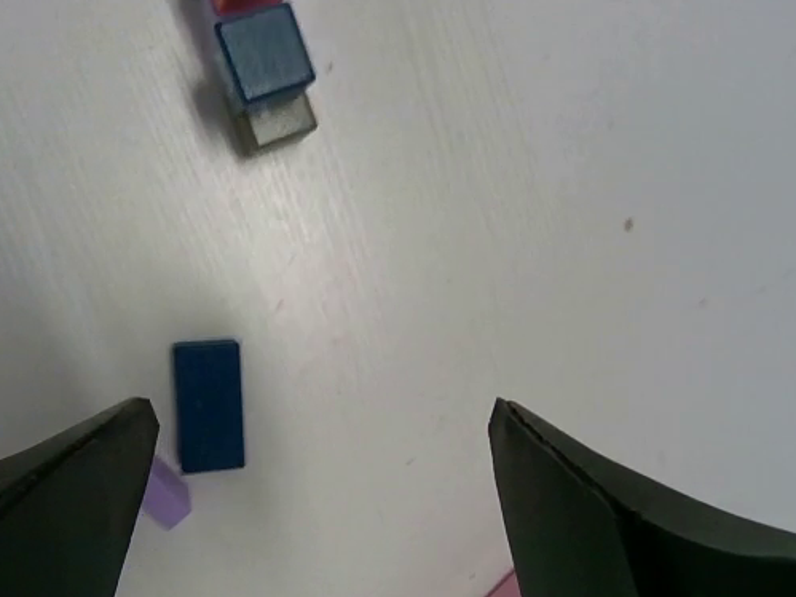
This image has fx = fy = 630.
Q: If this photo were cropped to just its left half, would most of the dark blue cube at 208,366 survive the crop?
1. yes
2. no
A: 1
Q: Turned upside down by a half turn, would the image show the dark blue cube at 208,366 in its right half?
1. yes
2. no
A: 1
